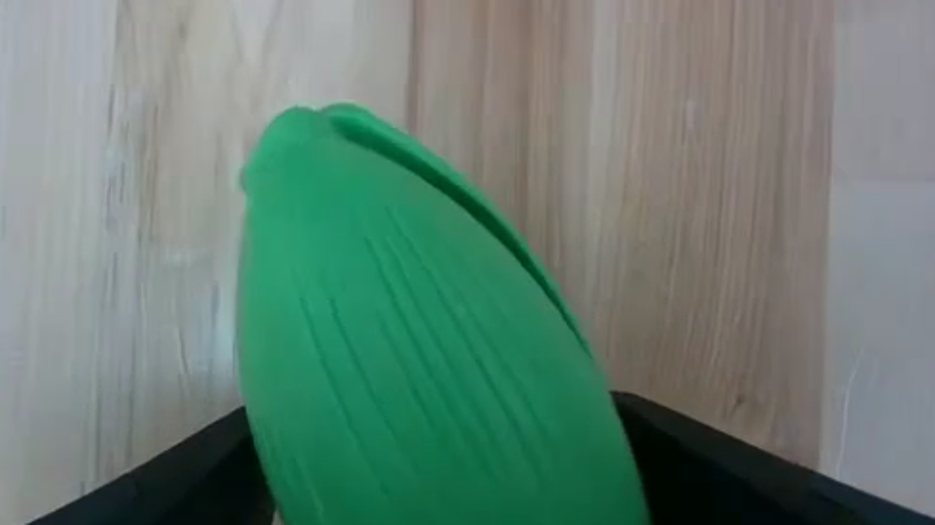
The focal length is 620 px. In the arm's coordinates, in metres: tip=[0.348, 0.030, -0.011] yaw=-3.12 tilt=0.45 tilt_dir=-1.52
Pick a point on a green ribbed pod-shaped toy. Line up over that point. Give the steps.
Green ribbed pod-shaped toy: pixel (422, 382)
Going straight down, the gripper lands at: (438, 420)
Error right in the picture ≈ -0.005 m
Error up in the picture ≈ 0.007 m
Picture right, in the arm's axes = (cos(yaw), sin(yaw)) = (cos(-3.12), sin(-3.12)) = (-1.000, -0.022)
Picture up, in the arm's axes = (-sin(yaw), cos(yaw)) = (0.022, -1.000)
Move = error right × picture right + error up × picture up = -0.005 × (-1.000, -0.022) + 0.007 × (0.022, -1.000) = (0.005, -0.007) m
New position = tip + move = (0.348, 0.030) + (0.005, -0.007) = (0.353, 0.023) m
Distance to move = √(0.005² + (-0.007)²) = 0.009 m
Lined up before the move (within 0.02 m)? 0.009 < 0.02, so yes
